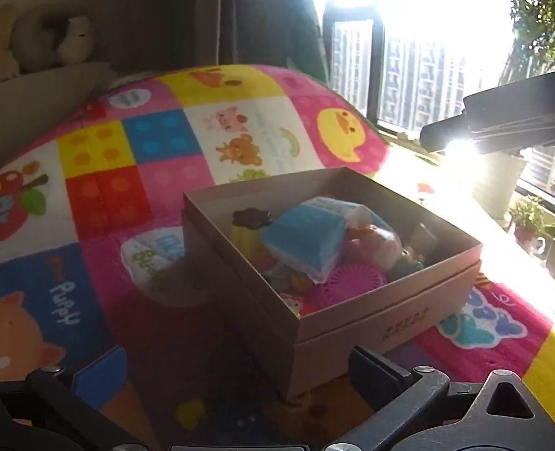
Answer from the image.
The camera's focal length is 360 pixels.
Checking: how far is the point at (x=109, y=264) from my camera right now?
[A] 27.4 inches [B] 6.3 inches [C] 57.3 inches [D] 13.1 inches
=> D
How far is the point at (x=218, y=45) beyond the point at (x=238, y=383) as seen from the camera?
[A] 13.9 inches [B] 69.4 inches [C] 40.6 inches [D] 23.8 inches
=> D
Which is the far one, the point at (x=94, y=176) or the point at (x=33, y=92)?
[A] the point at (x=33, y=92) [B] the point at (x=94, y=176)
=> A
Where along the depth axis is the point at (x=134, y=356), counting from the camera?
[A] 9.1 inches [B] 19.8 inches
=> A
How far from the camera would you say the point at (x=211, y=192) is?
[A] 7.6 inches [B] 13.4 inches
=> B
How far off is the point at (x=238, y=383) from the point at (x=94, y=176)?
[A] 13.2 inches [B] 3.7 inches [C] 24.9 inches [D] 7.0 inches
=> A
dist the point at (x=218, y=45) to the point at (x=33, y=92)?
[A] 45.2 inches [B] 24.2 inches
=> B
